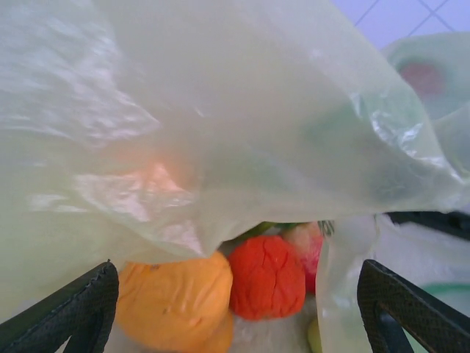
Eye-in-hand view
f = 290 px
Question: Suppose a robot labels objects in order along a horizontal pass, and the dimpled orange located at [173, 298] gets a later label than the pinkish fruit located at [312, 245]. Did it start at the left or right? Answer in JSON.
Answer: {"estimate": "right"}

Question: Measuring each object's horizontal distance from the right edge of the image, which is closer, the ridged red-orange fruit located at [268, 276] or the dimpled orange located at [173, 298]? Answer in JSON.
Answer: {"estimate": "the ridged red-orange fruit"}

